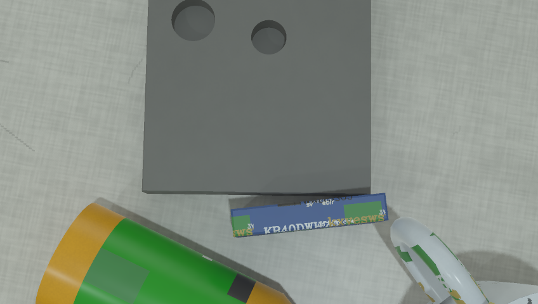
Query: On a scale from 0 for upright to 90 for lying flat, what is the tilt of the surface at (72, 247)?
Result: 74°
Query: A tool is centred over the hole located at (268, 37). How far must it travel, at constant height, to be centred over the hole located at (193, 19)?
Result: 3 cm
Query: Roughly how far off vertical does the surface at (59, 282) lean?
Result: 71°
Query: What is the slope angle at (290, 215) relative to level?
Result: 0°
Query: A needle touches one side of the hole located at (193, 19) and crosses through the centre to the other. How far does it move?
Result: 2 cm
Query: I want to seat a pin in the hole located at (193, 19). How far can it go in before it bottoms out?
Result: 1 cm
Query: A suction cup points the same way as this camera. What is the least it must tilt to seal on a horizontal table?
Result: 7°
